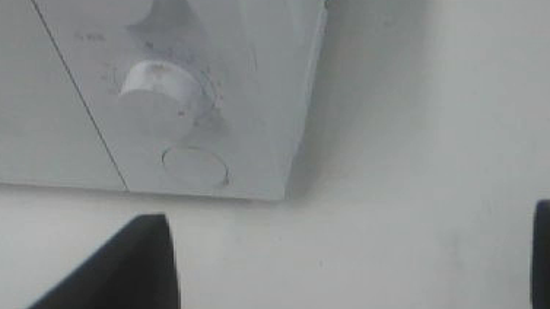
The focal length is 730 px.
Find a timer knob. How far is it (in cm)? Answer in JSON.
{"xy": [162, 95], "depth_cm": 32.8}
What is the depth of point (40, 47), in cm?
34.1
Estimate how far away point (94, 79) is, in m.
0.353
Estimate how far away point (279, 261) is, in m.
0.402
